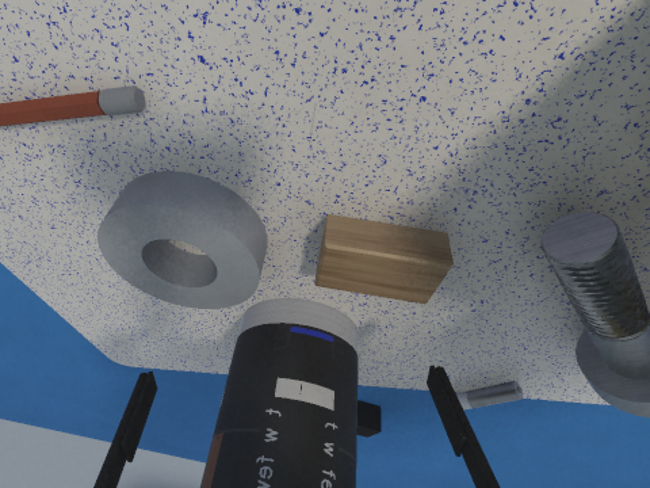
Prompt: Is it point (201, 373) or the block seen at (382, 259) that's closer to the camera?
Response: The block seen at (382, 259).

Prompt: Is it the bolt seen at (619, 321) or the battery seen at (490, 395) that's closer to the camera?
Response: The bolt.

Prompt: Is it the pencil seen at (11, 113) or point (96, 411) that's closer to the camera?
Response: The pencil seen at (11, 113).

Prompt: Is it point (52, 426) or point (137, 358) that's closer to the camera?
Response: Point (137, 358).

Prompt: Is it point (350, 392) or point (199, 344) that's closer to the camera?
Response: Point (350, 392).

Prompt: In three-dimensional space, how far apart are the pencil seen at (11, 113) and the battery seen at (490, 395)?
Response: Approx. 27.9 cm.

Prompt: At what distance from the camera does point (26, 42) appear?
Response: Approx. 10.3 cm.

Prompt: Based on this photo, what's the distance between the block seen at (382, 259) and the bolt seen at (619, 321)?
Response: Approx. 8.1 cm.

